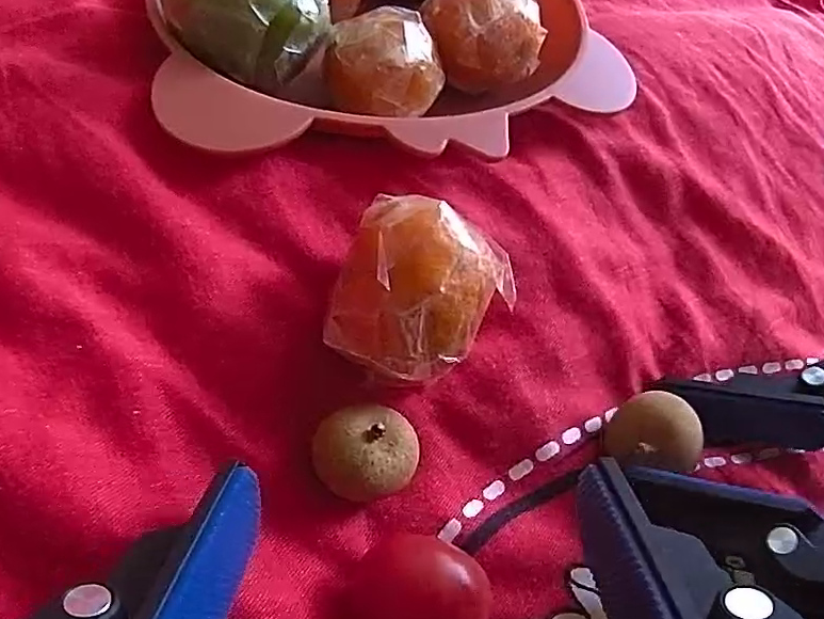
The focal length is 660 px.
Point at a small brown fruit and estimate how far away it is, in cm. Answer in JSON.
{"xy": [364, 445], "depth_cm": 13.9}
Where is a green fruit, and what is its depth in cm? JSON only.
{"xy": [240, 12], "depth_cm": 16.5}
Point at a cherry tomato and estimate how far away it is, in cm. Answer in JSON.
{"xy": [417, 594], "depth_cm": 12.5}
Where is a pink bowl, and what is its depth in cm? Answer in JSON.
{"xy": [204, 108], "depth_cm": 16.5}
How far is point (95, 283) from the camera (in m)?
0.145
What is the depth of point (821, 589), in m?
0.107
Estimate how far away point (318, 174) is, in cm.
17.6
